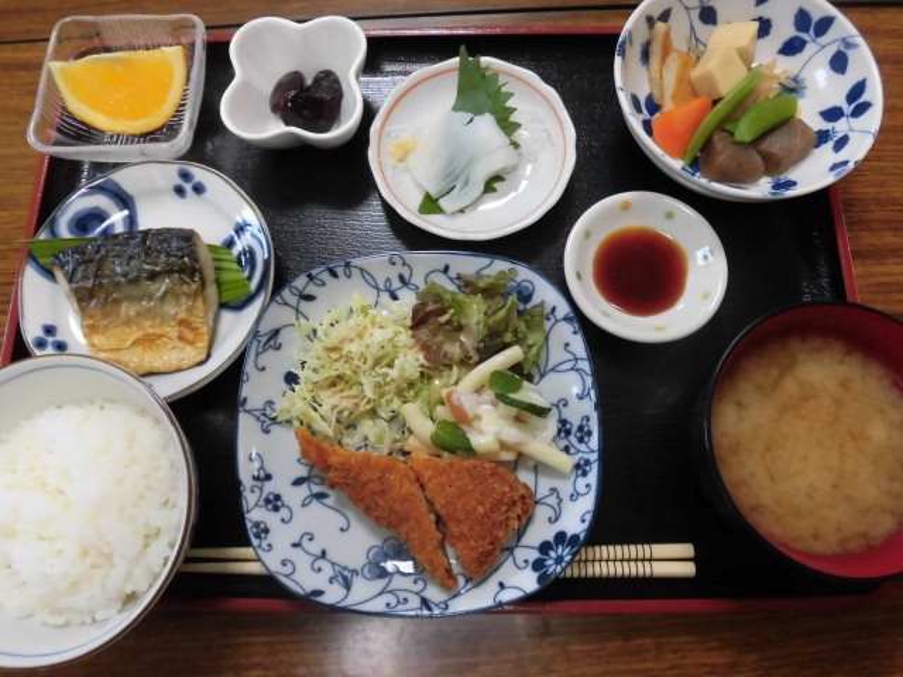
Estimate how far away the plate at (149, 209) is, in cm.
31.7
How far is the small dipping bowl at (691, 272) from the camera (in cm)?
31.2
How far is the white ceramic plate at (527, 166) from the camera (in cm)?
33.2
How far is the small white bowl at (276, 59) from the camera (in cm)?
33.2
